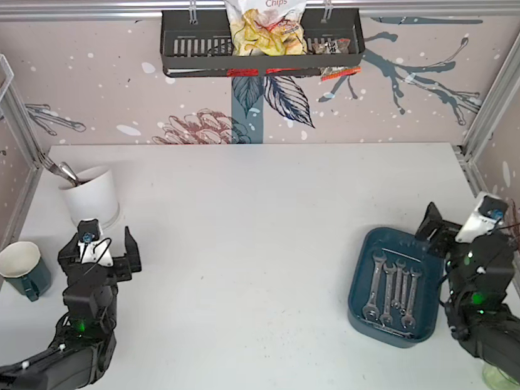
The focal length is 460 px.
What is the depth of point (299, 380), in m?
0.854
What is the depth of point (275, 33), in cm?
88.4
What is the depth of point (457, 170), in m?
1.204
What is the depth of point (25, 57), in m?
1.069
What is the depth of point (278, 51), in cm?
87.8
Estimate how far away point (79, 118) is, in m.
1.209
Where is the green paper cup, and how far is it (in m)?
(20, 262), 0.934 m
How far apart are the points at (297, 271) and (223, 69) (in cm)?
45.5
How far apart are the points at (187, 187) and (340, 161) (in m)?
0.413
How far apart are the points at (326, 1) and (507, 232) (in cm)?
71.3
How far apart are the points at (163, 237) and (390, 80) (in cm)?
68.7
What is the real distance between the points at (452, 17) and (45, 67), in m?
0.949
